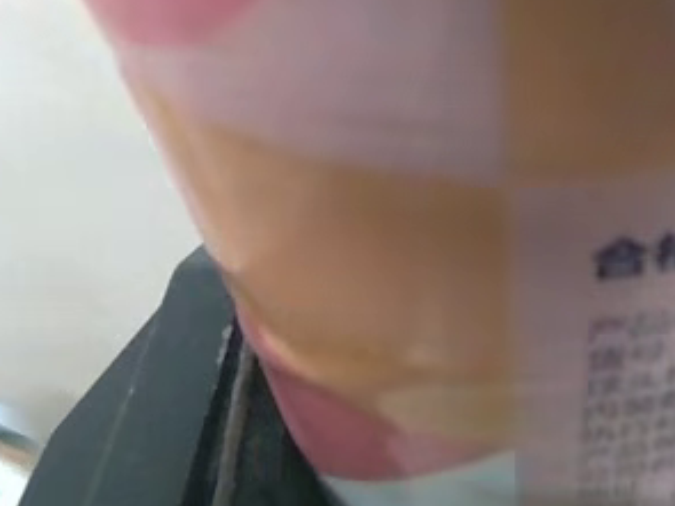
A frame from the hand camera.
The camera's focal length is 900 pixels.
From the viewpoint of this photo, the spot at (332, 415) is 6.2cm away.
The actual distance between the spot at (641, 172) and the spot at (559, 85) is close to 0.8cm.
The actual distance between the spot at (529, 88) and the spot at (564, 53) is close to 0.3cm.
